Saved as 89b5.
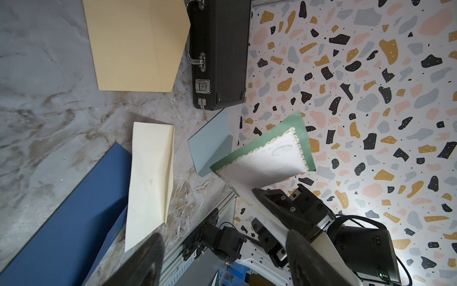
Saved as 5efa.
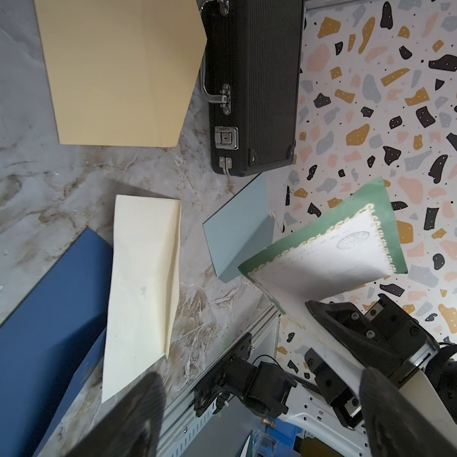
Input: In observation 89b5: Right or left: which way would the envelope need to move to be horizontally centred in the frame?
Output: right
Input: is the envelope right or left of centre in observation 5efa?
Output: left
